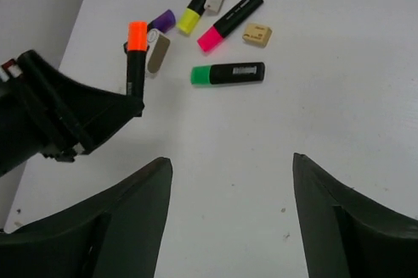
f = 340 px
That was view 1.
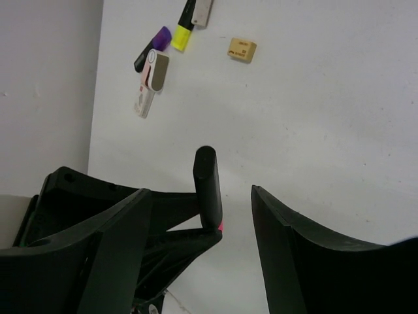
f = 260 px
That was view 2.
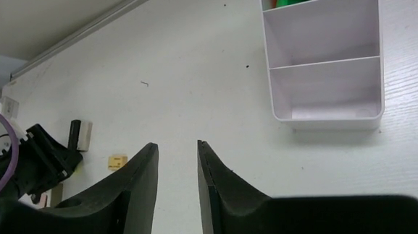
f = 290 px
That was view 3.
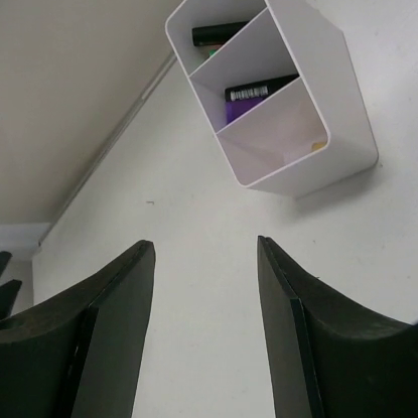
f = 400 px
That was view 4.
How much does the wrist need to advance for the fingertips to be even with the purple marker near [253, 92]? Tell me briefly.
210 millimeters ahead.
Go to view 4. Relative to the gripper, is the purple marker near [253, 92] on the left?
No
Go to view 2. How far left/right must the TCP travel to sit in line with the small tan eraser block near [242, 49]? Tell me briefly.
Estimate: 45 millimeters right.
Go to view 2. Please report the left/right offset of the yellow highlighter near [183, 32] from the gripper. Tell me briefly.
It comes to 33 millimeters left.
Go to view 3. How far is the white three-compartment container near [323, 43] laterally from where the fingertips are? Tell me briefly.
About 156 millimeters right, I think.
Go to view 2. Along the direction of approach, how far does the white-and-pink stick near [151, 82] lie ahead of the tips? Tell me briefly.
Around 288 millimeters to go.
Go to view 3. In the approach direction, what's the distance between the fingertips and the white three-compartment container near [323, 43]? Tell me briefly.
Approx. 175 millimeters.
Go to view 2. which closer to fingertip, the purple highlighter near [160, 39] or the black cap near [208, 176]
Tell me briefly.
the black cap
